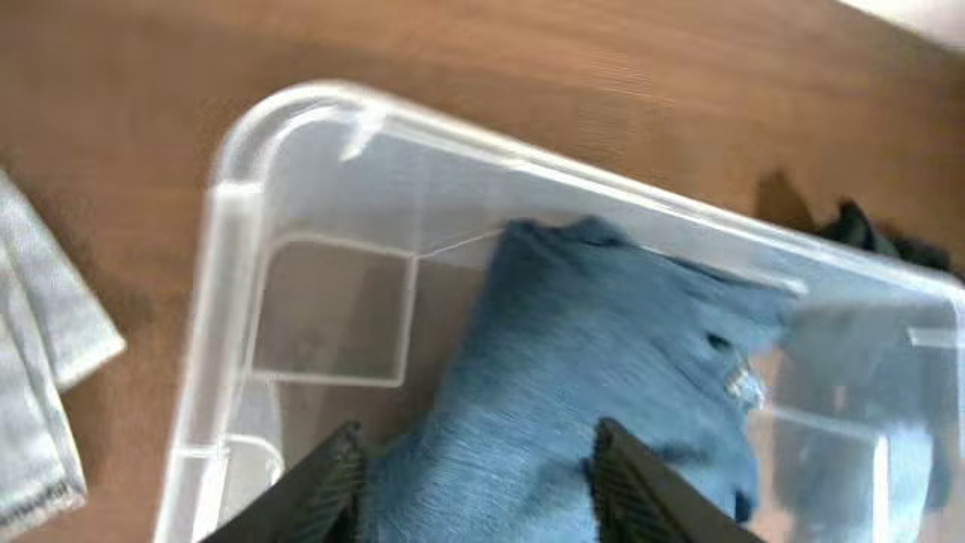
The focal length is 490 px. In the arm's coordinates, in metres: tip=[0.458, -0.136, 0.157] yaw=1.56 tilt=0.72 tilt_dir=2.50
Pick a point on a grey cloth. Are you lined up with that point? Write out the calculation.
Grey cloth: pixel (36, 376)
Spot straight below the gripper: (330, 370)
Error right in the picture ~ -0.111 m
Error up in the picture ~ 0.002 m
Picture right, in the arm's axes = (cos(yaw), sin(yaw)) = (cos(1.56), sin(1.56)) = (0.011, 1.000)
Picture up, in the arm's axes = (-sin(yaw), cos(yaw)) = (-1.000, 0.011)
Move = error right * picture right + error up * picture up = -0.111 * (0.011, 1.000) + 0.002 * (-1.000, 0.011) = (-0.003, -0.111) m
Goal = tip + move = (0.458, -0.136) + (-0.003, -0.111) = (0.455, -0.247) m
Length of the move = sqrt((-0.003)**2 + (-0.111)**2) = 0.111 m
Lined up (within 0.02 m)? 0.111 >= 0.02, so no
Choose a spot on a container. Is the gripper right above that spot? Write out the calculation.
Container: pixel (226, 196)
Spot straight below the gripper: (330, 370)
Error right in the picture ~ -0.047 m
Error up in the picture ~ 0.052 m
Picture right, in the arm's axes = (cos(yaw), sin(yaw)) = (cos(1.56), sin(1.56)) = (0.011, 1.000)
Picture up, in the arm's axes = (-sin(yaw), cos(yaw)) = (-1.000, 0.011)
Move = error right * picture right + error up * picture up = -0.047 * (0.011, 1.000) + 0.052 * (-1.000, 0.011) = (-0.053, -0.046) m
Goal = tip + move = (0.458, -0.136) + (-0.053, -0.046) = (0.405, -0.182) m
Length of the move = sqrt((-0.053)**2 + (-0.046)**2) = 0.070 m
Lined up (within 0.02 m)? 0.070 >= 0.02, so no
